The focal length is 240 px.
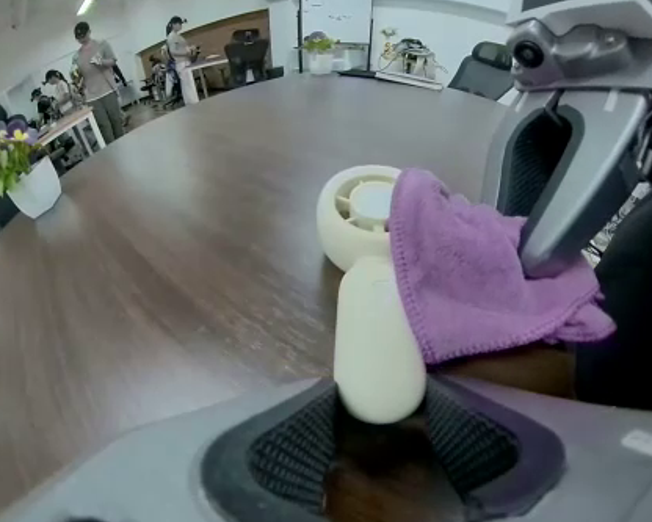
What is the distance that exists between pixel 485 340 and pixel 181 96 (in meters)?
5.591

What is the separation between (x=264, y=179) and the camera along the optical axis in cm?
23.9

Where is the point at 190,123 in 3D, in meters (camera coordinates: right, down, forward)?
(-0.275, -0.265, 0.413)

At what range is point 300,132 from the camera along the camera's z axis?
1.053 feet

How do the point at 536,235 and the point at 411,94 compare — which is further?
the point at 411,94

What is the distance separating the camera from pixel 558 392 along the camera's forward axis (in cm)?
8.3

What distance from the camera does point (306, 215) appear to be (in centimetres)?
19.5

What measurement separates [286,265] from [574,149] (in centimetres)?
17.7

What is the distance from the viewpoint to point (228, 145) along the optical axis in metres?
0.310

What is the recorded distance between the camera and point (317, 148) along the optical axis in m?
0.283

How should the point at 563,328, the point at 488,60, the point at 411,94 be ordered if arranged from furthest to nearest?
the point at 488,60
the point at 411,94
the point at 563,328

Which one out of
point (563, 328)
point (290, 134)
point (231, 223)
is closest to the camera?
point (563, 328)

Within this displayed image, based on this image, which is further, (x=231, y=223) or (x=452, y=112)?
(x=452, y=112)

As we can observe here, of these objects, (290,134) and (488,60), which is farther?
(488,60)

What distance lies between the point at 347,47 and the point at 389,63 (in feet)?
1.813

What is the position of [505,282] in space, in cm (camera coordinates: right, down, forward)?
(7.9, 1.0, 8.6)

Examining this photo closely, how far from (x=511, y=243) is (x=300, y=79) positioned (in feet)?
2.683

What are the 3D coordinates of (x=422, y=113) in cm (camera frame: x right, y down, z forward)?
(17.5, -28.9, 38.8)

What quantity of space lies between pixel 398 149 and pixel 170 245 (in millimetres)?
268

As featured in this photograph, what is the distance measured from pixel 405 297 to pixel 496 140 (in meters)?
0.128

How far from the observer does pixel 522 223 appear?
0.304 feet

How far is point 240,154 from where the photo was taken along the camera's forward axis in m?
0.286

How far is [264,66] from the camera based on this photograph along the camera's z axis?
2.477m
